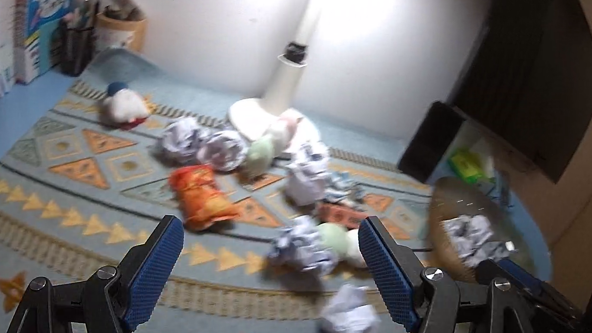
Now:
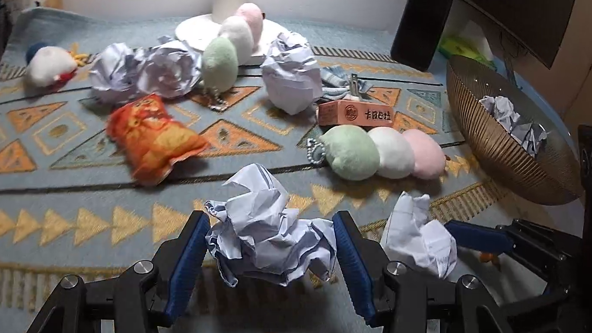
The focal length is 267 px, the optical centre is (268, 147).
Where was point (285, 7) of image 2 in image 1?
[321, 106]
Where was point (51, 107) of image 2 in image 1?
[123, 142]
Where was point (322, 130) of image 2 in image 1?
[317, 222]
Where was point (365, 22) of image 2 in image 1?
[385, 130]
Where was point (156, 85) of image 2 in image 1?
[211, 159]
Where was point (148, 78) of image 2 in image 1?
[206, 152]
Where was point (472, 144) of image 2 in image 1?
[436, 253]
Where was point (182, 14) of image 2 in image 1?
[237, 91]
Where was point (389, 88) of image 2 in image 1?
[383, 196]
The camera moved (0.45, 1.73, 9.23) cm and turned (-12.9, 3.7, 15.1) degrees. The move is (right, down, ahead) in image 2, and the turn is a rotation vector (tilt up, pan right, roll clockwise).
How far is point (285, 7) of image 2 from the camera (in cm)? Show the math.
Same point in image 1: (321, 106)
Lens distortion: too large to triangulate
Estimated depth ~ 39.8 cm
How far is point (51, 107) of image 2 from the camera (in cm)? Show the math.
Same point in image 1: (123, 142)
Lens distortion: too large to triangulate
Estimated depth ~ 19.1 cm
